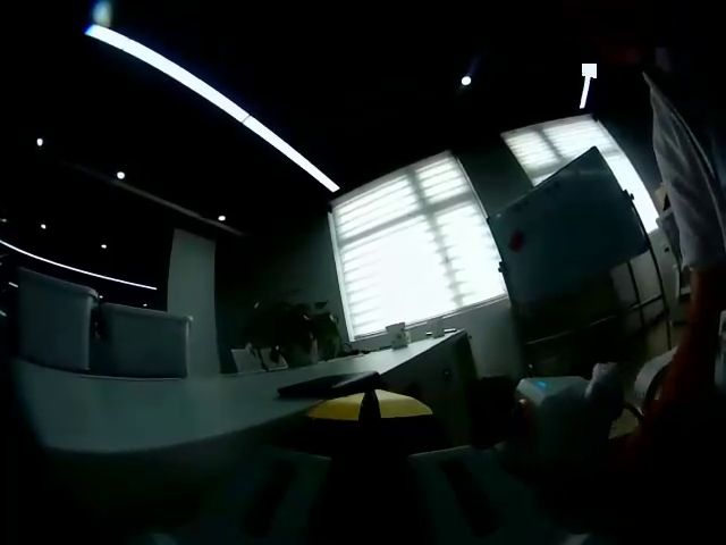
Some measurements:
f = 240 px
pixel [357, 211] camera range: 9 ft
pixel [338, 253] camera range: 9 ft
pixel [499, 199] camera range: 7 ft
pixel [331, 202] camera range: 9 ft
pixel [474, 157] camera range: 7 ft
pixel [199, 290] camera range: 8 ft
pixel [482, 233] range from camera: 7 ft
